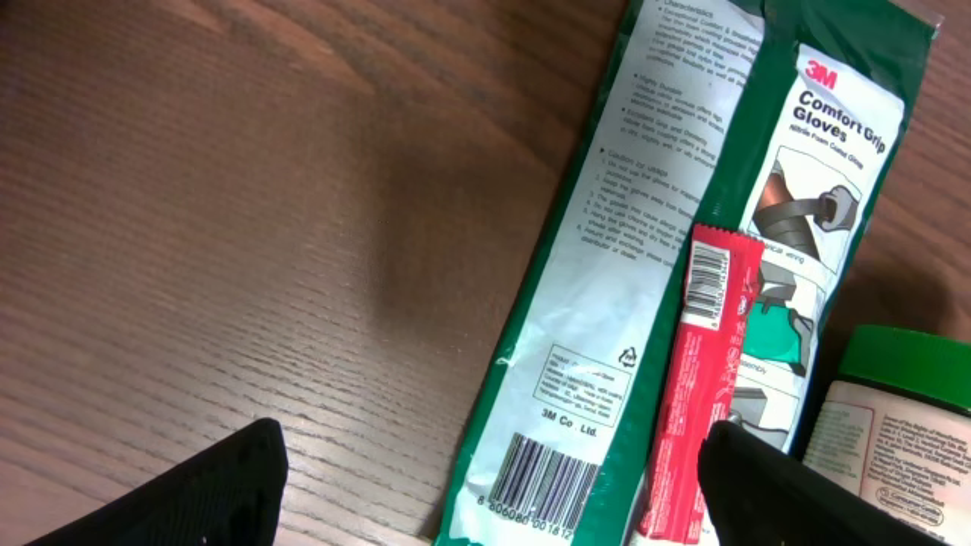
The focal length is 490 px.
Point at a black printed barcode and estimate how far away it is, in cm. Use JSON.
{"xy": [543, 483], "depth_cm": 19.2}
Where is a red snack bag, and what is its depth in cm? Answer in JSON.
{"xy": [725, 252], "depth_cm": 19.6}
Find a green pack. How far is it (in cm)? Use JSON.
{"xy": [756, 97], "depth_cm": 20.0}
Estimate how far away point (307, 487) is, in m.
0.193
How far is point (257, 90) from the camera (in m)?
0.188
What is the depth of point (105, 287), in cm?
18.2
